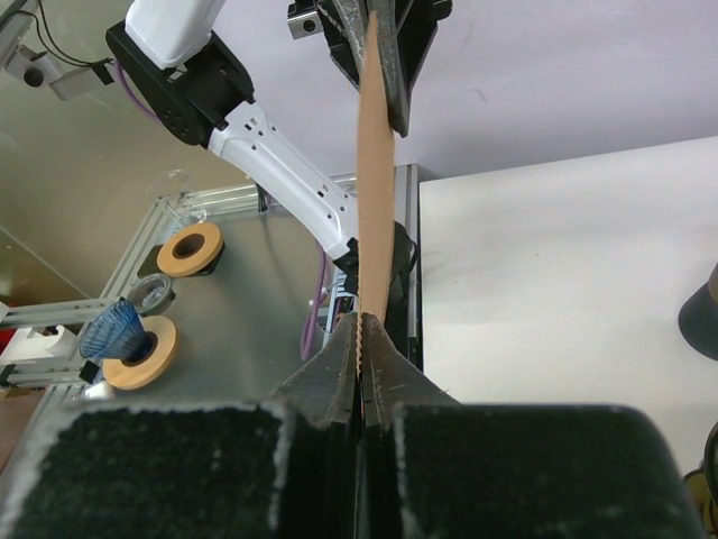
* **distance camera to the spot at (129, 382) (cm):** 62.3
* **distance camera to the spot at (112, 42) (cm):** 39.9
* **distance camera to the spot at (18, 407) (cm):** 68.7
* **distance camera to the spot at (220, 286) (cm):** 73.4
